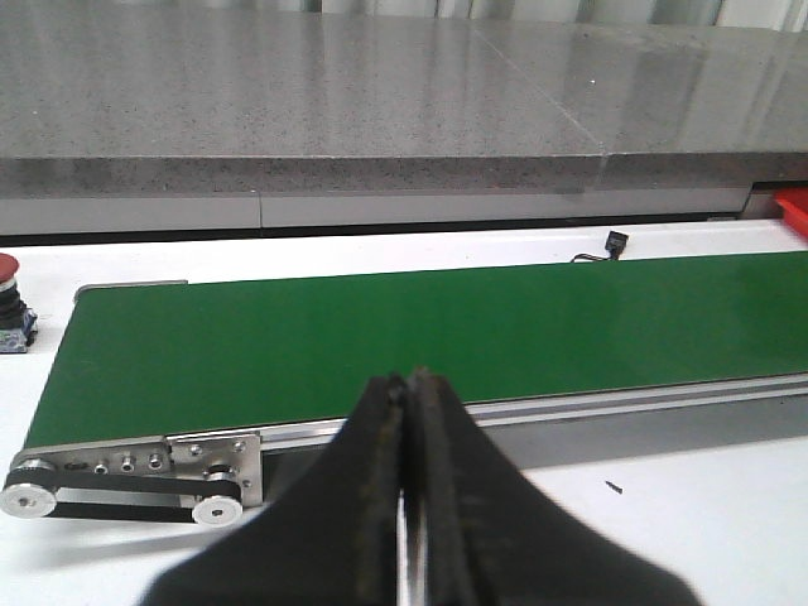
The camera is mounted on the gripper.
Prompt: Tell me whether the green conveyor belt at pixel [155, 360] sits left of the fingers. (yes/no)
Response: yes

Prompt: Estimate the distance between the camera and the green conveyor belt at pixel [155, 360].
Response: 16.1 in

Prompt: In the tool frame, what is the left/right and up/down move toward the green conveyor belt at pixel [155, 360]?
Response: 6.3 in to the left, then 4.8 in down

